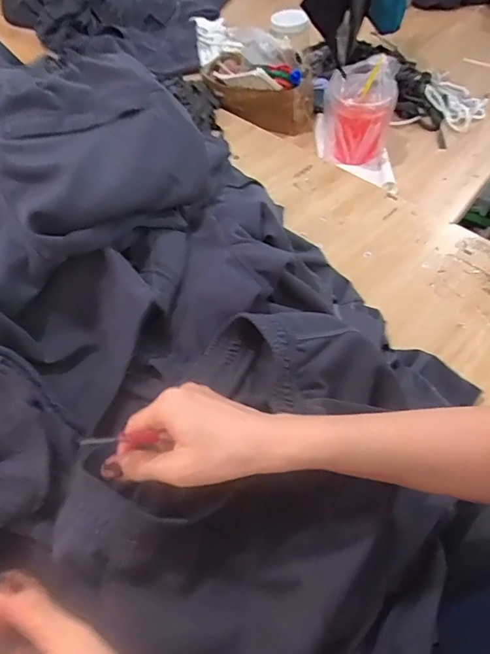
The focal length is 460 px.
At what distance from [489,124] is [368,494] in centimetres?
92.6

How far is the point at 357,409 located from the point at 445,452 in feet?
0.29

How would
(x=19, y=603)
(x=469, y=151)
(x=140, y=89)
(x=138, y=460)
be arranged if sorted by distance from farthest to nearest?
(x=469, y=151) > (x=140, y=89) > (x=138, y=460) > (x=19, y=603)

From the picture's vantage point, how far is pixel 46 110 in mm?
412

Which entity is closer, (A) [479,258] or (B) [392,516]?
(B) [392,516]

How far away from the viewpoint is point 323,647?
370 mm

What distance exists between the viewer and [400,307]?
2.163 ft

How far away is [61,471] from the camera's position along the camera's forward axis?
377 millimetres

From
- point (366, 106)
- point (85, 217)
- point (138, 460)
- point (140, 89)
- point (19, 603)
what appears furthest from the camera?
point (366, 106)

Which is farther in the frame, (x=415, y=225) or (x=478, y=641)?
(x=415, y=225)

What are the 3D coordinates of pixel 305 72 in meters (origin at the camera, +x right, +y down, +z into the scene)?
(0.130, -0.545, 0.986)

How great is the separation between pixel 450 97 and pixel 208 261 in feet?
2.88

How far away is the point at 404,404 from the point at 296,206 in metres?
0.50

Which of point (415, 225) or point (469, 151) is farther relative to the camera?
point (469, 151)

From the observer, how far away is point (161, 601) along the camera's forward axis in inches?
13.91

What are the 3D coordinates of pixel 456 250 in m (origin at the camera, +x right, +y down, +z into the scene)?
(0.332, -0.121, 0.721)

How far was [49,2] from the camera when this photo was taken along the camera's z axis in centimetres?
129.8

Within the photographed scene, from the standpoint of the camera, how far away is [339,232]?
0.76 m

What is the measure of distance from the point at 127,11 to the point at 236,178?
1.03 meters

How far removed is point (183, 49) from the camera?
1.26m

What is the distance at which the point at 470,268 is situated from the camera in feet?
2.28

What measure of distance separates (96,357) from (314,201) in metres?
0.54

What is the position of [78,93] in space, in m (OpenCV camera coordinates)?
(-0.155, -0.217, 0.427)
